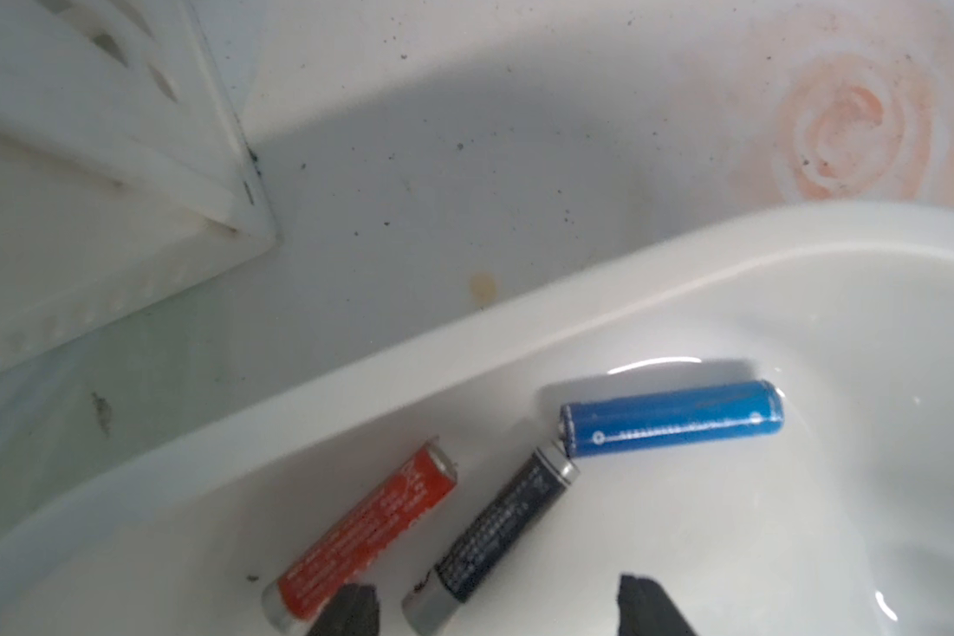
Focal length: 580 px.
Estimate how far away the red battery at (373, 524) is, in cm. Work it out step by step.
Actual size ≈ 4.4 cm
Edge pixels: (270, 619), (446, 458)
Apparent size = √((446 − 270)² + (619 − 458)²) = 239 px
Distance = focal length × actual size ÷ apparent size = 580 × 4.4 ÷ 239 = 10.7 cm
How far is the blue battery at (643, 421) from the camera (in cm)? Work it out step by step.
Actual size ≈ 4.3 cm
Edge pixels: (562, 432), (782, 404)
Apparent size = √((782 − 562)² + (432 − 404)²) = 222 px
Distance = focal length × actual size ÷ apparent size = 580 × 4.3 ÷ 222 = 11.2 cm
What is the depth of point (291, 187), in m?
0.12
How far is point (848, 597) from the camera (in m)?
0.12
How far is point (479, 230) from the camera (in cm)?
12.2
